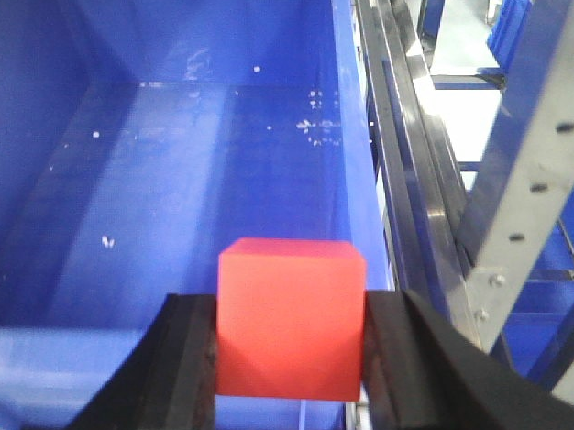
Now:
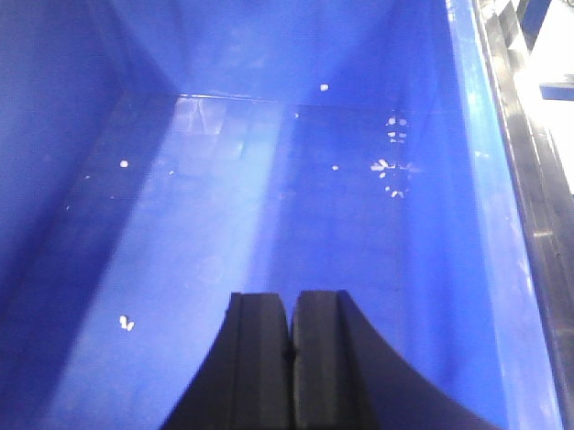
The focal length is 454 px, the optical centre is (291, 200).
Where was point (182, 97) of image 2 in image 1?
[141, 84]
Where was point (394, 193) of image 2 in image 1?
[315, 143]
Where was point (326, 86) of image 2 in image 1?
[259, 68]
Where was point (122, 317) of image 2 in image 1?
[104, 237]
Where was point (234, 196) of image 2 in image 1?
[189, 152]
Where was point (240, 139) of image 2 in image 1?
[192, 112]
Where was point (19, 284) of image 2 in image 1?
[16, 223]
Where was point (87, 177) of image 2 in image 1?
[66, 146]
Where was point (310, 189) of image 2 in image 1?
[249, 143]
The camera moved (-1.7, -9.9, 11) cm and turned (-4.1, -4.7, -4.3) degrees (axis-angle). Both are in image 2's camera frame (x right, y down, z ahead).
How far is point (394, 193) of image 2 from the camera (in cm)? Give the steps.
Match in image 1: (315, 143)
Lens distortion: small
Without the rotation = (315, 143) rotated by (4.1, 4.7, 4.3) degrees = (359, 112)
Parallax in y = 112 - 193 = -81 px
Pixels from centre = 112 - 200 = -88 px
Depth = (focal length * move down - pixels from centre * move ahead) / parallax = (454 * (-9.9) - (-88) * 11) / (-81) = (-4494.6 - (-968)) / (-81) = -3526.6 / (-81) = 43.5 cm
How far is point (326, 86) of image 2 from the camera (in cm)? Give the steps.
Match in image 1: (259, 68)
Lens distortion: small
Without the rotation = (259, 68) rotated by (4.1, 4.7, 4.3) degrees = (307, 32)
Parallax in y = 32 - 86 = -54 px
Pixels from centre = 32 - 200 = -168 px
Depth = (focal length * move down - pixels from centre * move ahead) / parallax = (454 * (-9.9) - (-168) * 11) / (-54) = (-4494.6 - (-1848)) / (-54) = -2646.6 / (-54) = 49.0 cm
